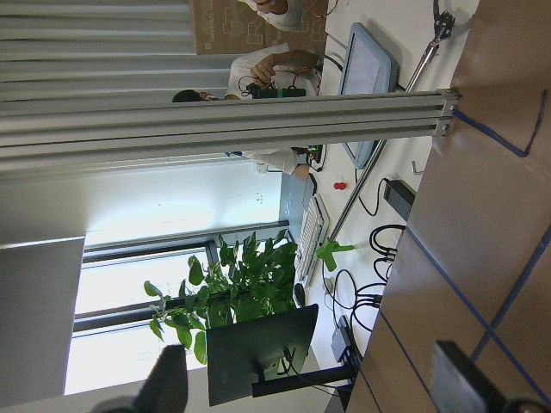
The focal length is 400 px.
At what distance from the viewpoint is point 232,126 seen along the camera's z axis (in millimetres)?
501

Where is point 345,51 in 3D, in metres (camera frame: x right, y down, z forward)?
(0.183, -0.415, 1.070)

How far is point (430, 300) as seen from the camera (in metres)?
0.705

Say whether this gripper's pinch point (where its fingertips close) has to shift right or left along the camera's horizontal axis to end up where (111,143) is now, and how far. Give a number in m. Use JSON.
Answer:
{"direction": "left", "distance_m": 0.208}

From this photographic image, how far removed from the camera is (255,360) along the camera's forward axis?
116.5cm

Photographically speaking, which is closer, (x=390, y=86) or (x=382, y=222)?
(x=390, y=86)

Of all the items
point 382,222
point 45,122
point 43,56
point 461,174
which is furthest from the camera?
point 43,56

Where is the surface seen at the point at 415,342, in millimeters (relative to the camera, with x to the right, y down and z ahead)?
(266, 261, 771)

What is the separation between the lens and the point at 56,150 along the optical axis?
0.460m

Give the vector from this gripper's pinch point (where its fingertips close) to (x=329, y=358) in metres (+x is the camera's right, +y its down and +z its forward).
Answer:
(0.176, 0.491, 1.286)

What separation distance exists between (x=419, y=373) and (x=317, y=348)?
0.848 meters

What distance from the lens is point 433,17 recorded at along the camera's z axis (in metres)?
0.719

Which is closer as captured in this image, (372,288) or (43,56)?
(372,288)

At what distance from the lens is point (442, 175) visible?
0.636m

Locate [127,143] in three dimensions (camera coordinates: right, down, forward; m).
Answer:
(-0.178, -0.075, 0.477)

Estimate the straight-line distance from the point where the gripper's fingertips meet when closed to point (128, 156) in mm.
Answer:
399

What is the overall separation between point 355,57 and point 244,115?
1.844ft

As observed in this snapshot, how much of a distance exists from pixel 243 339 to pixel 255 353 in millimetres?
93

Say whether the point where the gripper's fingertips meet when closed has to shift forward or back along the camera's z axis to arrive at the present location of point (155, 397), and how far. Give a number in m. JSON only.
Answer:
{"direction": "back", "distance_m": 0.049}

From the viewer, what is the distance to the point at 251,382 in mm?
1252

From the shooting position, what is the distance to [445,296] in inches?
26.12

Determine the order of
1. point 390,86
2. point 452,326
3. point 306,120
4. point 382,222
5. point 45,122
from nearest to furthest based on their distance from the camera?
point 45,122 < point 306,120 < point 452,326 < point 390,86 < point 382,222

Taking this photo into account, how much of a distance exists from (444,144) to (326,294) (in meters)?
0.893

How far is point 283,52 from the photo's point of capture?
154.0 cm

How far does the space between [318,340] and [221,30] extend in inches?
84.68

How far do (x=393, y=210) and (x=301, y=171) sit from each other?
857 mm

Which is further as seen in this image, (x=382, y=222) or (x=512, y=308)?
(x=382, y=222)
